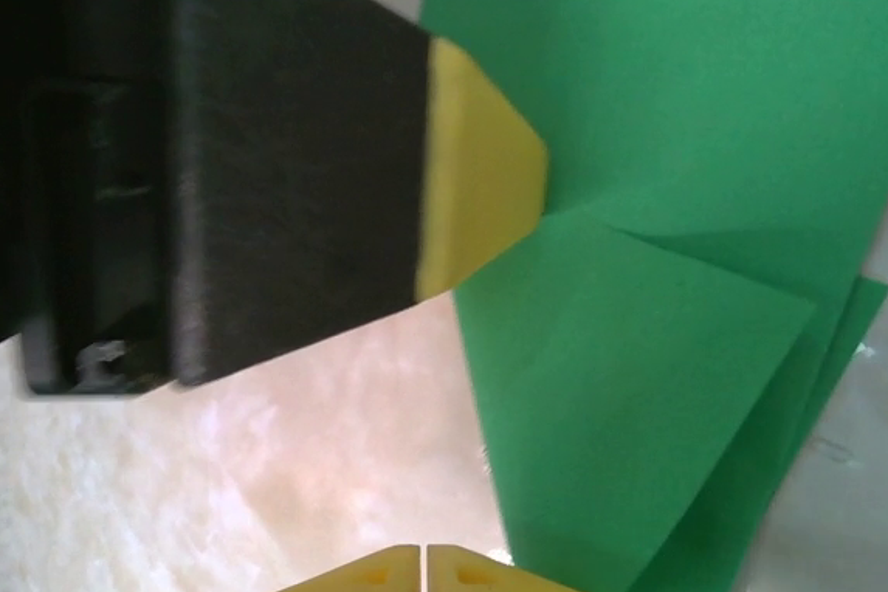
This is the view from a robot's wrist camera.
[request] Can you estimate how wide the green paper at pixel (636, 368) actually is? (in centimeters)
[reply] 5.9 cm
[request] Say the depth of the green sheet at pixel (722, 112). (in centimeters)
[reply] 9.8 cm
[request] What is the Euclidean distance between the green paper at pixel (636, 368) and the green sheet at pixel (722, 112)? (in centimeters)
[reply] 4.4 cm
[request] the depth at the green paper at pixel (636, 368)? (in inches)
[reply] 4.2 in
